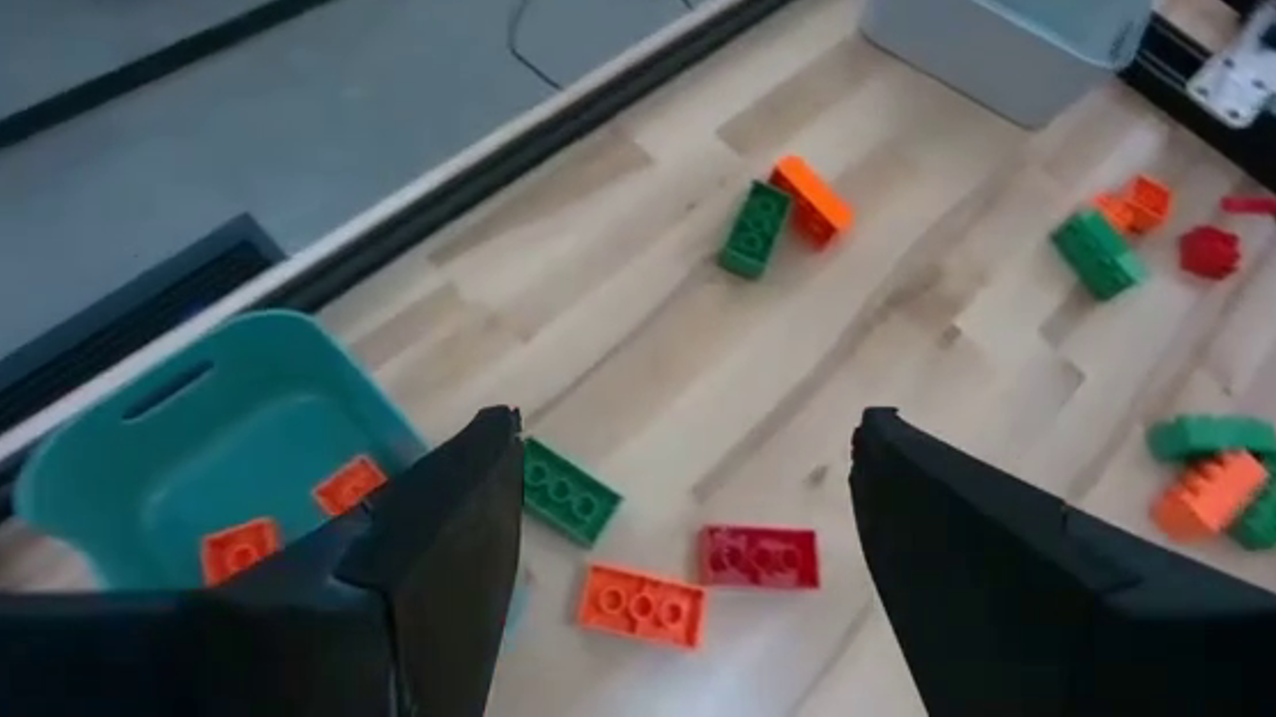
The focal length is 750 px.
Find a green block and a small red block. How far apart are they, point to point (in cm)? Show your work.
Green block: pixel (566, 497), depth ~ 40.2 cm
Small red block: pixel (750, 557), depth ~ 40.4 cm
Offset in the image plane ~ 10.5 cm
Depth offset = 40.4 - 40.2 = 0.2 cm
Distance = sqrt(offset in the image plane**2 + depth offset**2) = sqrt(10.5**2 + 0.2**2) = 10.5 cm
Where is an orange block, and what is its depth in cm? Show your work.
Pixel: (1217, 488)
Edges: (1170, 535), (1249, 455)
Size in the image = sqrt((1249 - 1170)**2 + (535 - 455)**2) = 112 px
Actual size ~ 7.1 cm
Distance = focal length * actual size / size in the image = 750 * 7.1 / 112 = 47.5 cm
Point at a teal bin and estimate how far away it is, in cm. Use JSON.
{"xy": [198, 453], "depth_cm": 39.9}
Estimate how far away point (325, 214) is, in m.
1.426
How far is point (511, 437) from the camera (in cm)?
9.5
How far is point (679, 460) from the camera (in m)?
0.445
